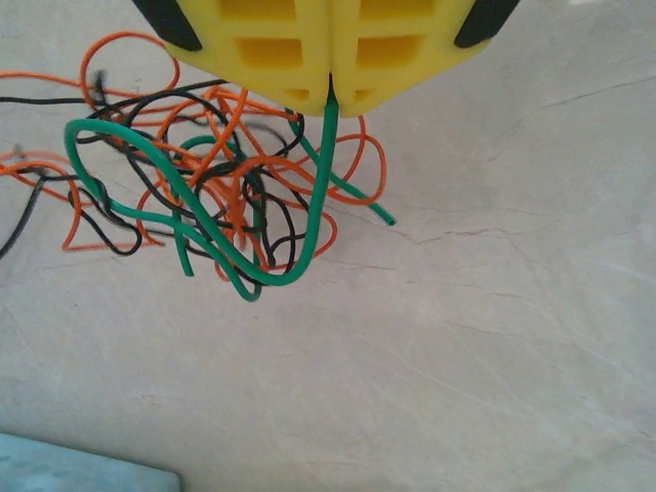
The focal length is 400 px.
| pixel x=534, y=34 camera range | 0.15 m |
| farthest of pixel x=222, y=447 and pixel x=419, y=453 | pixel x=222, y=447 |
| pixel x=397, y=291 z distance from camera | 0.18 m |
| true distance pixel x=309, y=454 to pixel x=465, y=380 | 0.09 m |
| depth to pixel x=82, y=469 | 0.22 m |
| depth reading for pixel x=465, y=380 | 0.17 m |
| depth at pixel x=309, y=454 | 0.20 m |
